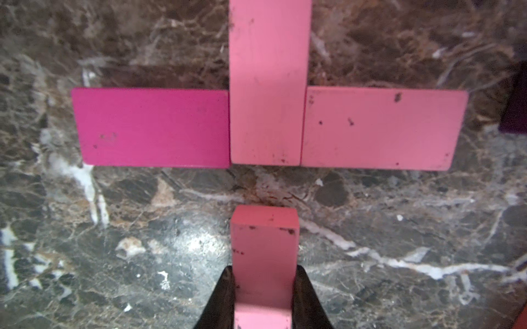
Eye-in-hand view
[request] How much do the fingers need to go left or right to get in line with the pink stem block at (x=269, y=85)? Tell me briefly.
[reply] 0.2cm right or so.
[request] How much do the fingers need to go left or right to get in line with the magenta block at (x=151, y=128)? Tell me briefly.
[reply] 4.4cm left or so.
[request] Tell me the along-axis distance from the gripper's tips to the pink stem block at (x=269, y=85). Tell me briefly.
[reply] Roughly 1.2cm.
[request] Up or down, and how much, to bring the fingers in line with the pink stem block at (x=269, y=85) in the wrist camera picture? Tell me briefly.
[reply] Around 8.3cm up, I think.
[request] how much further does the gripper need to advance to be level with the magenta block at (x=151, y=128)
Tell me briefly.
[reply] 0.9cm along the approach axis.
